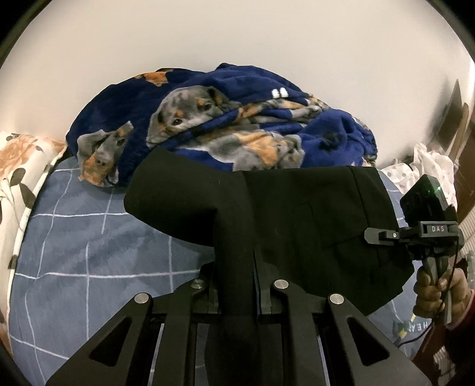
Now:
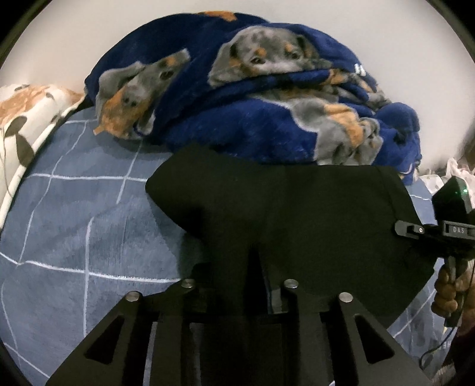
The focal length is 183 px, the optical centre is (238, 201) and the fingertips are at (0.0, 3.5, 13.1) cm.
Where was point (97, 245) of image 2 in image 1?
[92, 258]
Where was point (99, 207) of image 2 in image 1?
[91, 234]
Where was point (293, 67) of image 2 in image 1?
[204, 118]
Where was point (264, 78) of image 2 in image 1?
[183, 133]
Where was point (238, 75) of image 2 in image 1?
[164, 137]
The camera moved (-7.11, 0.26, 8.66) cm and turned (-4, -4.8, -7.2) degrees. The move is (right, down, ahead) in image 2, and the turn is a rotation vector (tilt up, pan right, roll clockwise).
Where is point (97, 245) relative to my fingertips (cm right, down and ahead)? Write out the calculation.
In image 1: (92, 258)
Lens distortion: too large to triangulate
Depth ≈ 12.1 cm
Right of the camera ≈ -12.2 cm
Down from the camera ≈ 3.8 cm
From the fingertips = (right, down, depth) - fingertips = (-12.2, 3.8, 12.1) - (0.0, 3.5, 13.1) = (-12.2, 0.3, -1.0) cm
Between the fingers? no
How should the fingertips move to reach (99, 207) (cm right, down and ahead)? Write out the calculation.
In image 1: (91, 234)
Lens distortion: too large to triangulate
Depth ≈ 14.3 cm
Right of the camera ≈ -13.8 cm
Down from the camera ≈ 0.7 cm
From the fingertips = (right, down, depth) - fingertips = (-13.8, 0.7, 14.3) - (0.0, 3.5, 13.1) = (-13.8, -2.8, 1.2) cm
Between the fingers? no
